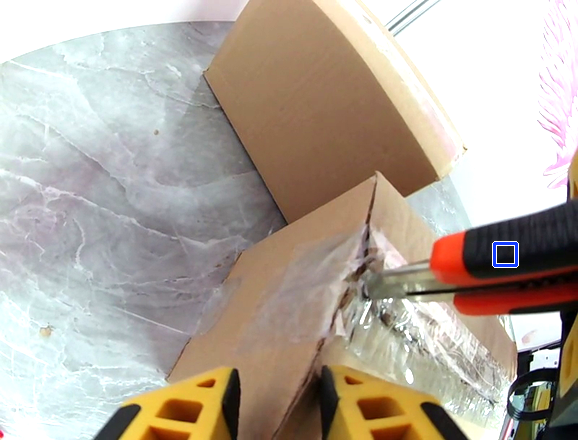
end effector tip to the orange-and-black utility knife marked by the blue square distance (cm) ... 7
